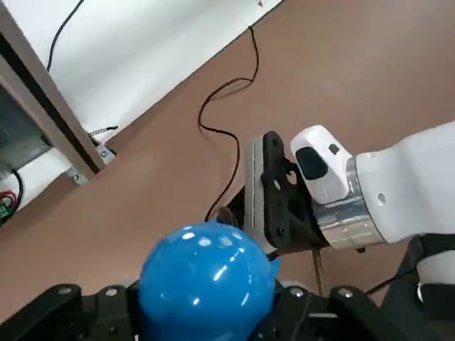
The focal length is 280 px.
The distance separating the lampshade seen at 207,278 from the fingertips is two inches.
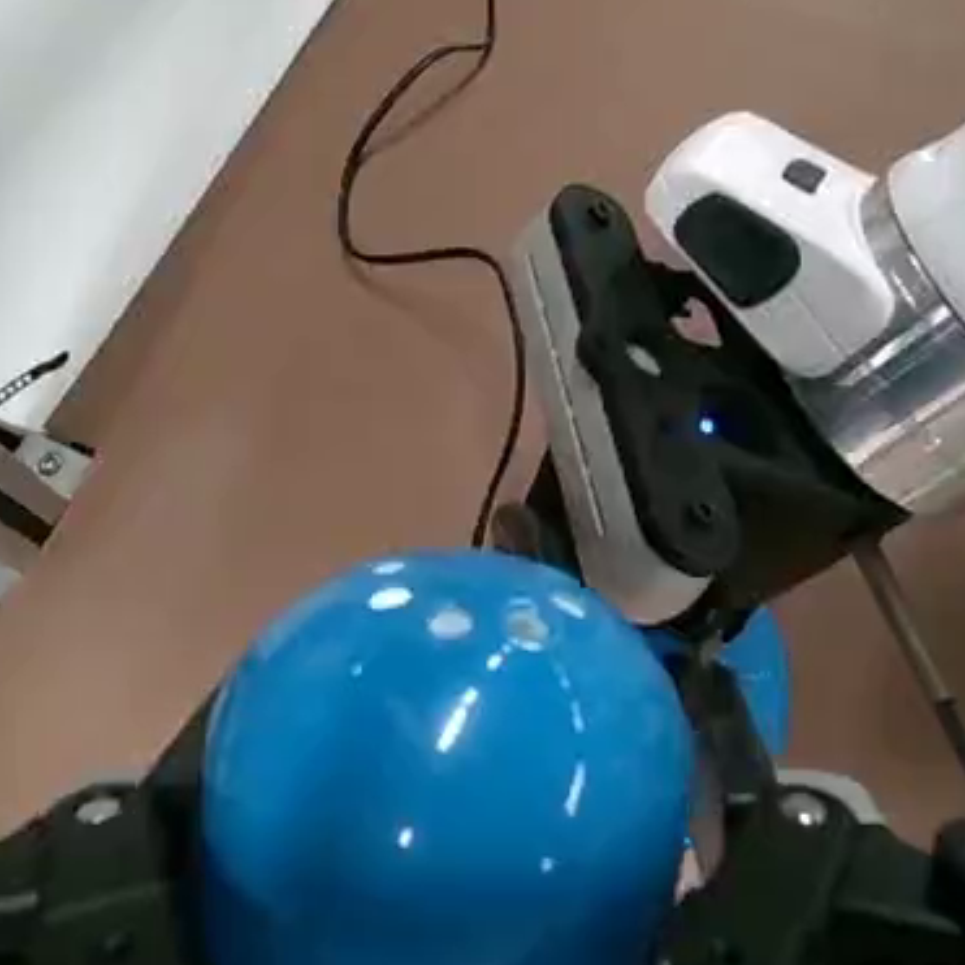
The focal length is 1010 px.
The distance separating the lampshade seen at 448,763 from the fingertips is two inches.
